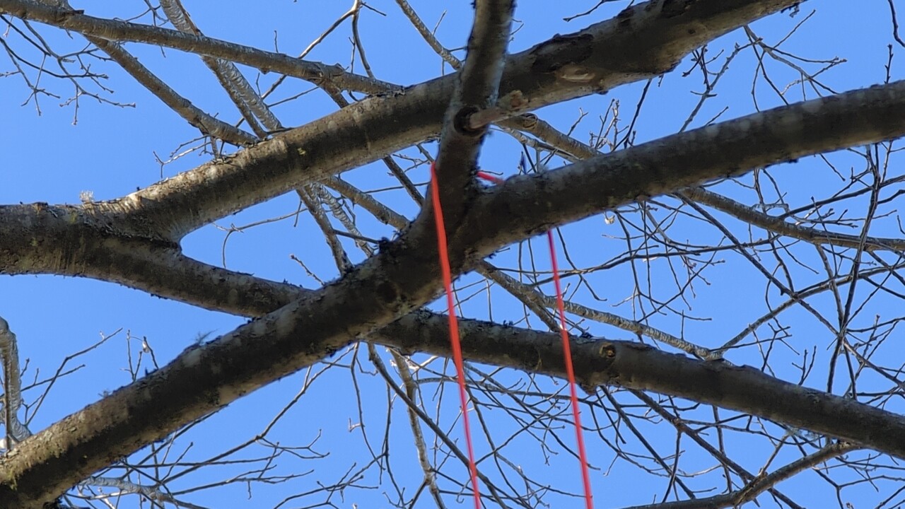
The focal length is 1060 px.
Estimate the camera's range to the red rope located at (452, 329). 2.84 meters.
